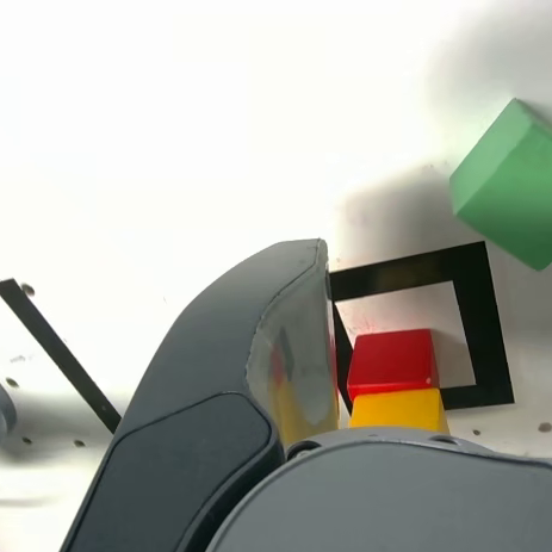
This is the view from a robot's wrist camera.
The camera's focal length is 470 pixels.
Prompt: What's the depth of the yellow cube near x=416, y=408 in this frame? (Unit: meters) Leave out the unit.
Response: 0.210

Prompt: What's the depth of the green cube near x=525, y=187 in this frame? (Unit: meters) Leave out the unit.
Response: 0.156

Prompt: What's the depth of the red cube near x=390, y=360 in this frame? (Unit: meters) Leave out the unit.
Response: 0.232

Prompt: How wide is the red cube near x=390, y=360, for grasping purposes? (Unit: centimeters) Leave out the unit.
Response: 4.2

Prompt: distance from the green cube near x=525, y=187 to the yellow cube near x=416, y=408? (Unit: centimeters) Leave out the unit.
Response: 10.7

